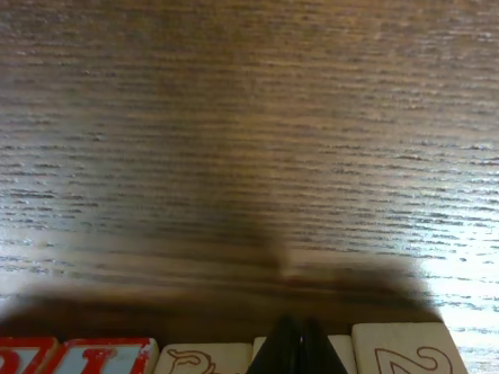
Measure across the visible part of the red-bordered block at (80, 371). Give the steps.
True size ≈ 3.1 cm
Edges: (42, 371), (151, 371)
Apparent size = 151 − 42 = 109 px
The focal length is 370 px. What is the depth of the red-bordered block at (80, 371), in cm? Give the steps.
Distance = focal length × true size / apparent size = 370 × 3.1 / 109 = 10.5 cm
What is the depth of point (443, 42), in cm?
7.5
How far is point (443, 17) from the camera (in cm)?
7.3
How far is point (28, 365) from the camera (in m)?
0.106
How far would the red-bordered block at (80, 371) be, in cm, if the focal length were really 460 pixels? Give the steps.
Distance = focal length × true size / apparent size = 460 × 3.1 / 109 = 13.1 cm
